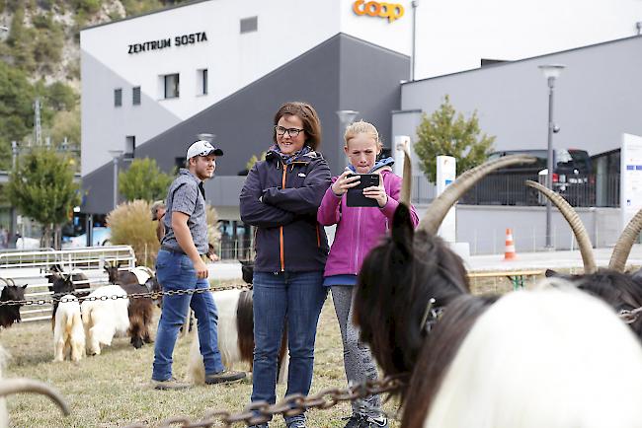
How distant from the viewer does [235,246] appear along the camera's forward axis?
1237 inches

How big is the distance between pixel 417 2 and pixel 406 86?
12.0 ft

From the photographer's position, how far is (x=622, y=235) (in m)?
4.48

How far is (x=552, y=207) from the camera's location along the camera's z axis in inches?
957

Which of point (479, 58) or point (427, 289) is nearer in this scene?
point (427, 289)

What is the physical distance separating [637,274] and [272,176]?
2.12 m

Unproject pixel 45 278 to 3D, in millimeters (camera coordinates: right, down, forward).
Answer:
(-4037, 949, 12695)

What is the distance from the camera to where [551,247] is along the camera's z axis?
893 inches

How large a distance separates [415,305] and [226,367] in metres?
5.00

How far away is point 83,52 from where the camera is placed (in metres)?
49.0

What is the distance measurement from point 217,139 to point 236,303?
3386 cm

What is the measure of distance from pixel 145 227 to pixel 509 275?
10451mm

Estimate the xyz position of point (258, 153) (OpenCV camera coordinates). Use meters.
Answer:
(-2.86, -2.77, 39.41)

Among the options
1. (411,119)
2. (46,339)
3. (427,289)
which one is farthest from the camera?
(411,119)

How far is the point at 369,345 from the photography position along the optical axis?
3406 mm

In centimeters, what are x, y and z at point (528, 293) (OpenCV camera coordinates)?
(65, 25, 272)

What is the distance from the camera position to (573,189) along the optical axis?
25469 mm

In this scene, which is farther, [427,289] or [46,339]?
[46,339]

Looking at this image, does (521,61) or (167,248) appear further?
(521,61)

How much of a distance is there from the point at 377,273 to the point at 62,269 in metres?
10.4

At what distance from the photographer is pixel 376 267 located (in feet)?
10.8

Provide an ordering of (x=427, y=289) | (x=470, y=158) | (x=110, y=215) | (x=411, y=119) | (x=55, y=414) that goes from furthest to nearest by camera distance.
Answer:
(x=411, y=119)
(x=470, y=158)
(x=110, y=215)
(x=55, y=414)
(x=427, y=289)

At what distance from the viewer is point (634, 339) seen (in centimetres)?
255
